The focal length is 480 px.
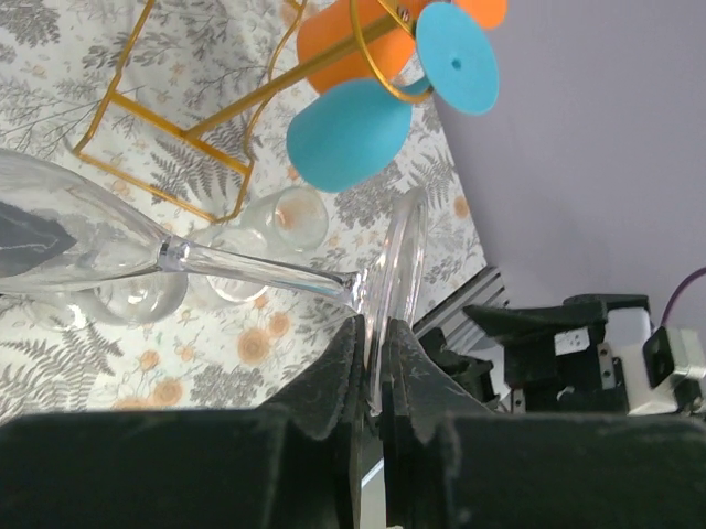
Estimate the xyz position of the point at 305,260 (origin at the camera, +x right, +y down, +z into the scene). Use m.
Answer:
(-0.060, -0.005, 0.620)

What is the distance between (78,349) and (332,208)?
1.126ft

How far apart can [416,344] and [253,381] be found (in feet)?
1.57

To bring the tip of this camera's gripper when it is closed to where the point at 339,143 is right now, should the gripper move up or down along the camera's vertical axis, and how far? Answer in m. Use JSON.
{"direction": "up", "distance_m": 0.114}

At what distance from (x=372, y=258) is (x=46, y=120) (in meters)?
0.41

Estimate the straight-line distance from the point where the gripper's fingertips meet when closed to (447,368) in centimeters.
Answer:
49.4

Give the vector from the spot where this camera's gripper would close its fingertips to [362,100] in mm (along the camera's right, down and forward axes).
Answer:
(-1, -142, 206)

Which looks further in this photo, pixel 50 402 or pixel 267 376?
pixel 267 376

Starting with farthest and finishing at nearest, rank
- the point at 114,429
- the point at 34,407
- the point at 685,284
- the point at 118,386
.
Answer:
the point at 685,284, the point at 118,386, the point at 34,407, the point at 114,429

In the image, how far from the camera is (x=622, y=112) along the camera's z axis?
65.3cm

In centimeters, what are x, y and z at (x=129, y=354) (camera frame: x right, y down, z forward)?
(-21.8, 8.8, 47.8)

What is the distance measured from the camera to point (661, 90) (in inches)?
24.02

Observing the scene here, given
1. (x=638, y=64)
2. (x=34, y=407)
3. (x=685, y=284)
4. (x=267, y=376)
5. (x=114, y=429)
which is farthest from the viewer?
(x=685, y=284)

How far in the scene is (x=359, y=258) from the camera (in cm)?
68.3

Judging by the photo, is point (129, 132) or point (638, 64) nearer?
point (129, 132)

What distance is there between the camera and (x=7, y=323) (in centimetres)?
41.9

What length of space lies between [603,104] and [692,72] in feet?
0.37

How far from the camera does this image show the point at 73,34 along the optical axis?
474mm

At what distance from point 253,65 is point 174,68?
0.10m

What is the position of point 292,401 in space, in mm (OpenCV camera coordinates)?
(-10, 23, 80)

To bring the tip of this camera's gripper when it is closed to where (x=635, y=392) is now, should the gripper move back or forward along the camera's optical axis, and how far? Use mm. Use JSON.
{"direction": "forward", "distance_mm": 208}

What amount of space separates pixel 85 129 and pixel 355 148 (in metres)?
0.28

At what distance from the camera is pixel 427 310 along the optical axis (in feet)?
2.52

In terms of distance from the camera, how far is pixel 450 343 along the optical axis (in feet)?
2.60

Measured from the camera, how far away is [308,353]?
2.008ft

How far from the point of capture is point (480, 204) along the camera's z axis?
2.884 ft
